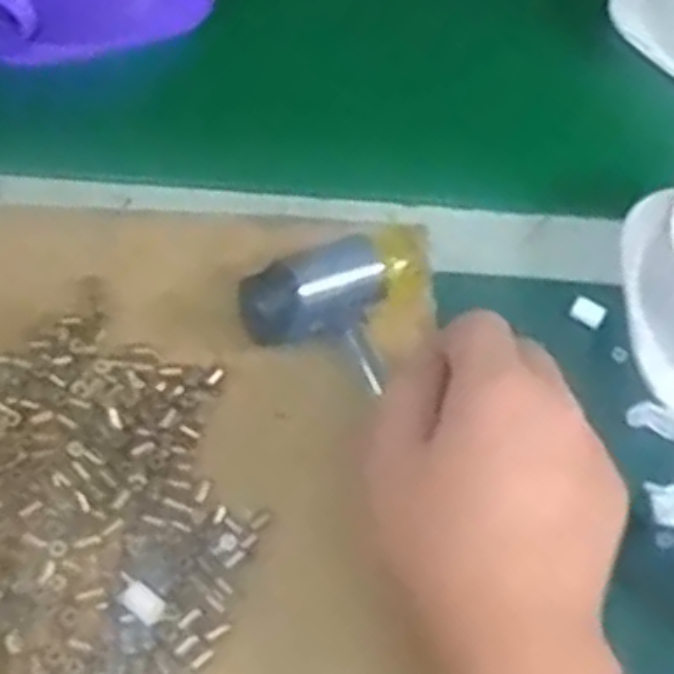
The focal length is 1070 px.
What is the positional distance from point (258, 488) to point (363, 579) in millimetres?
55

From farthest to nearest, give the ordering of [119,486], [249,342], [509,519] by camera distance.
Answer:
[249,342]
[119,486]
[509,519]

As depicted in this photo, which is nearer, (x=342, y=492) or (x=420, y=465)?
(x=420, y=465)

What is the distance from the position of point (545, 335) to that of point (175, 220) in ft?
0.597

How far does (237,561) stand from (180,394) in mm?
73

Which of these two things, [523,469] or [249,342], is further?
[249,342]

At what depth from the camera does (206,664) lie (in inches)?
15.52

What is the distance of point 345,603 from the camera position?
1.337ft

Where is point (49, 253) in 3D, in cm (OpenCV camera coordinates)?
(-13.6, -3.9, 49.7)

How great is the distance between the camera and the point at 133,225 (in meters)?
0.505

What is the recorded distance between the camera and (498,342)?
0.408 metres

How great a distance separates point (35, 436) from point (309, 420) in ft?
0.367

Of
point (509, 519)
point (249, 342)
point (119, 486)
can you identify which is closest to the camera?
point (509, 519)

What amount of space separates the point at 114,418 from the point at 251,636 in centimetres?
10.1

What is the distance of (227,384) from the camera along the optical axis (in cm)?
45.5

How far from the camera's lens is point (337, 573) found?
41.3 centimetres

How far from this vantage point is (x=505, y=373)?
394mm

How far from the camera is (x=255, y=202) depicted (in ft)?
1.680

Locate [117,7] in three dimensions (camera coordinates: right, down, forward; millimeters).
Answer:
(-118, -177, 560)

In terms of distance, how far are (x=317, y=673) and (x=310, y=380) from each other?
122 mm

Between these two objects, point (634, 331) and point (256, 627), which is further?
point (634, 331)

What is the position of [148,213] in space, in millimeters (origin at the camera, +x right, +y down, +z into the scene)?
(-91, -59, 508)

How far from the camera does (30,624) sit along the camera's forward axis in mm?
390
